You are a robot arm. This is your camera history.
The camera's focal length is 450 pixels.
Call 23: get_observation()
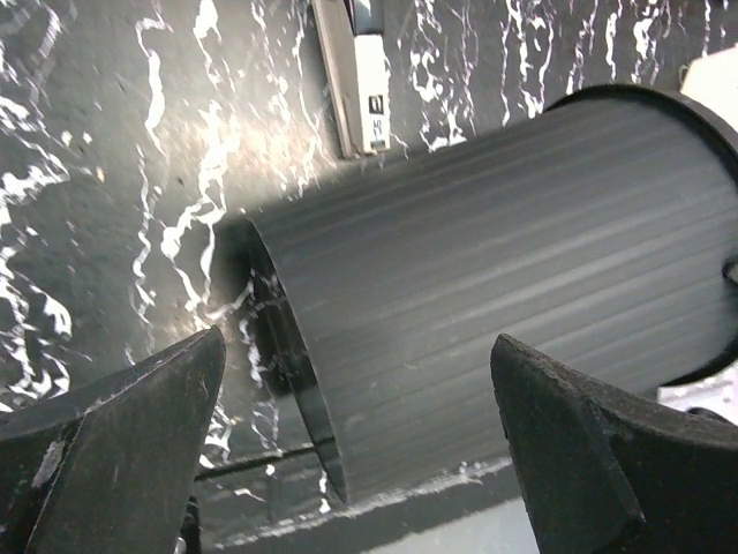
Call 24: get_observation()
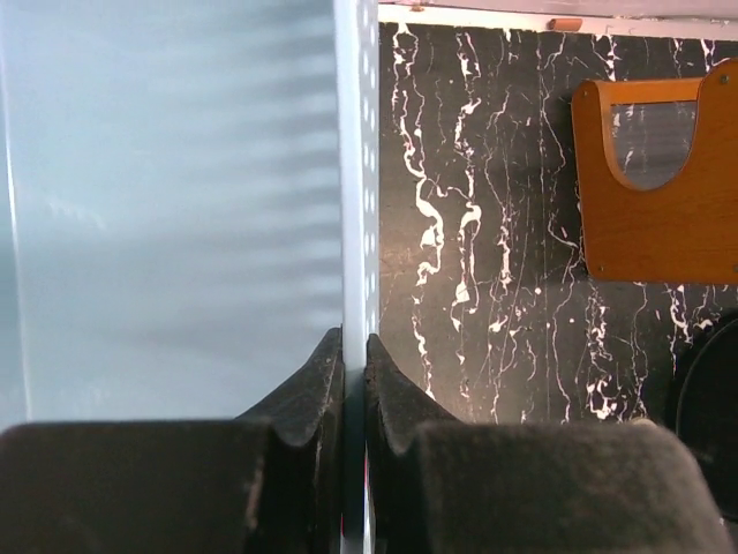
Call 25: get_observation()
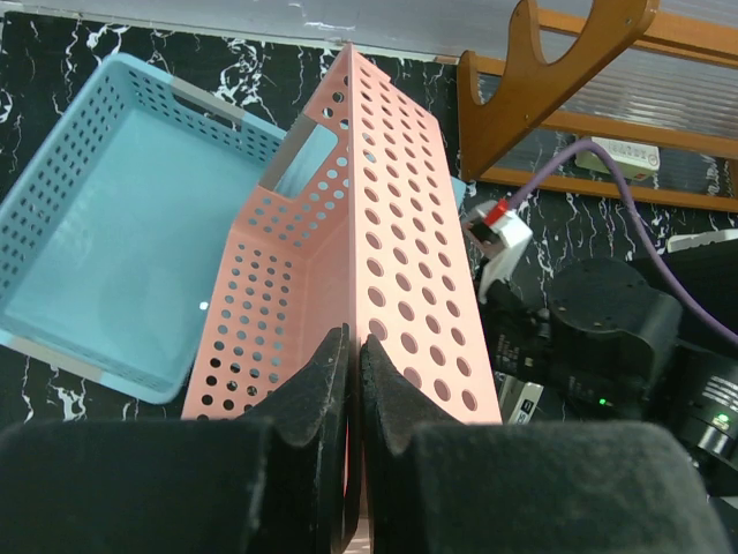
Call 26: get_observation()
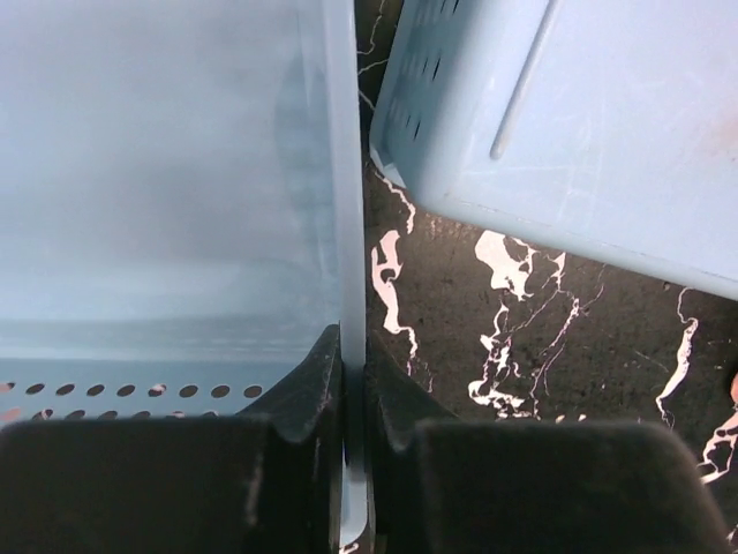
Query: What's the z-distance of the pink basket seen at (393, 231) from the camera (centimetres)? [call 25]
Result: 19.0 cm, roughly.
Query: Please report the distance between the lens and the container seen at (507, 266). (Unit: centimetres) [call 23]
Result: Its depth is about 23.0 cm.
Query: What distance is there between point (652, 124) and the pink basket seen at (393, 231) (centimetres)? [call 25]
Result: They're about 48.9 cm apart.
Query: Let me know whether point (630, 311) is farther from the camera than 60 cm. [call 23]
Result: nope
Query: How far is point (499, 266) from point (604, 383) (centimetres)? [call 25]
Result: It's about 10.9 cm.
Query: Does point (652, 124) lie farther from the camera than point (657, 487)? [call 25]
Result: yep
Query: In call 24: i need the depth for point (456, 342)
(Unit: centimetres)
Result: About 43.0 cm.
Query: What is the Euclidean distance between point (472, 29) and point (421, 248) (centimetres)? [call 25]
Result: About 54.6 cm apart.
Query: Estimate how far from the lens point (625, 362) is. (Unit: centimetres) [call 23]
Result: 25.1 cm or so.
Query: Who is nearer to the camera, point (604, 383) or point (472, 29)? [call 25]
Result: I'd say point (604, 383).
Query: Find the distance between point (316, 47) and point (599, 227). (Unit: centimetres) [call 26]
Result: They're about 11.3 cm apart.
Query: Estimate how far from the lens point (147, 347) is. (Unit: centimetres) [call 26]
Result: Roughly 20.6 cm.
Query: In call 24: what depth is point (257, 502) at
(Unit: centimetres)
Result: Maybe 3.5 cm.
